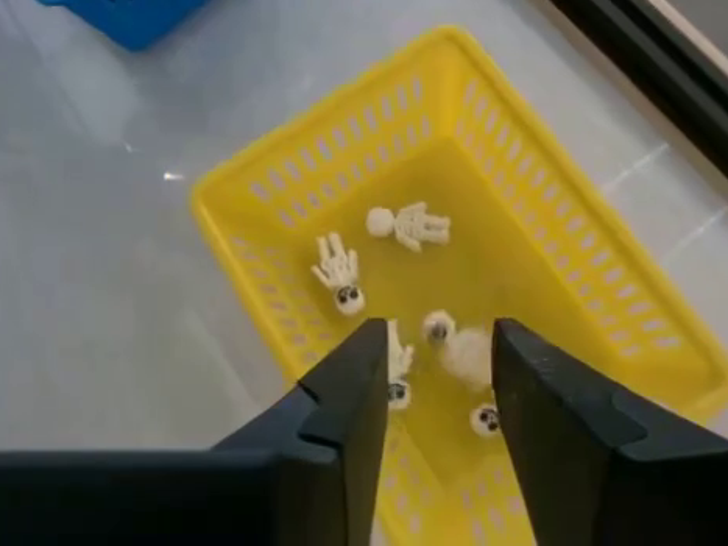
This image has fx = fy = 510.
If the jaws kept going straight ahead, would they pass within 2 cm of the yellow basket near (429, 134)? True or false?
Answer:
false
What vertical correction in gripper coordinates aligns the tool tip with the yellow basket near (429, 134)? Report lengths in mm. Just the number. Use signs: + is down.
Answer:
-30
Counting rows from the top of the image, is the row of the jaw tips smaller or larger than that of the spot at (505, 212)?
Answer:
larger
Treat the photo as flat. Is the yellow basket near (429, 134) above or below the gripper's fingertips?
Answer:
above
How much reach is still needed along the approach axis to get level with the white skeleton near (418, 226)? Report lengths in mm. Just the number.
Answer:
104
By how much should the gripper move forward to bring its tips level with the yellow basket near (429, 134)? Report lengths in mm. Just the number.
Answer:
124
